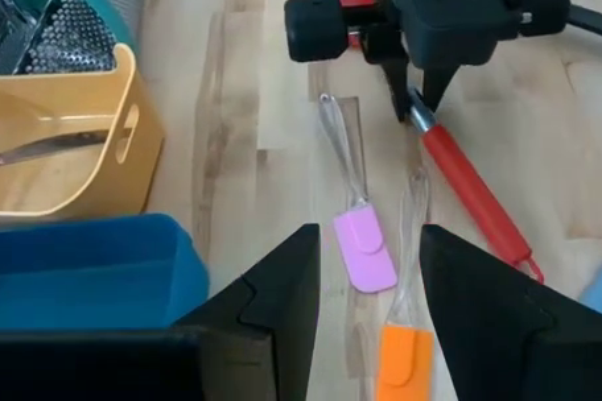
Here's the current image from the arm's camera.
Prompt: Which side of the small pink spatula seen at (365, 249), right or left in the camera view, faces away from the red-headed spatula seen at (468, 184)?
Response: left

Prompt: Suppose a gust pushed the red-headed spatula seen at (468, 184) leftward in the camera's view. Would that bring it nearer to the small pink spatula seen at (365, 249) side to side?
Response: yes

